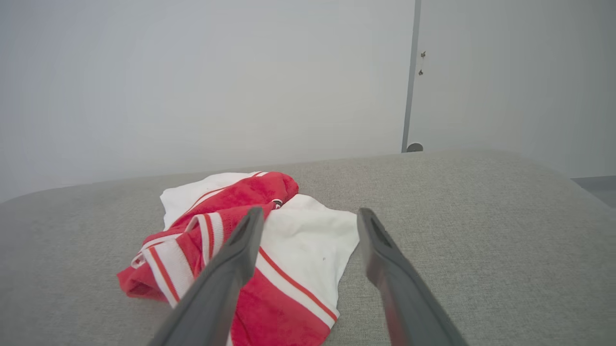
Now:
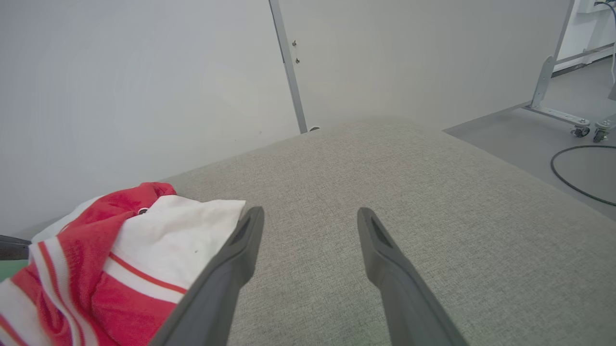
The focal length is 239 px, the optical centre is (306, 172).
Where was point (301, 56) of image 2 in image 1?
[425, 69]
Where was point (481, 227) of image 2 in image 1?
out of view
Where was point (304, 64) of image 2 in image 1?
[426, 77]
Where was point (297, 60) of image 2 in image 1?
[420, 72]
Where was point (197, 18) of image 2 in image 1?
[335, 19]
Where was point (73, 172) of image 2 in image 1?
[195, 138]
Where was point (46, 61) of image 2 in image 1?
[200, 40]
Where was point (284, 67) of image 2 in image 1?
[408, 78]
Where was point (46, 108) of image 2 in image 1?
[190, 80]
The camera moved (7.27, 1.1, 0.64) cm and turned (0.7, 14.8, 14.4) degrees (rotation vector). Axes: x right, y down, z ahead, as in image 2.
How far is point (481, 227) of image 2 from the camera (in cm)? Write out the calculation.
In image 1: out of view, so can't triangulate
Depth ~ 19.5 cm
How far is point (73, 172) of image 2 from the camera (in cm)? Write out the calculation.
In image 1: (195, 138)
Lens distortion: too large to triangulate
Depth ~ 50.7 cm
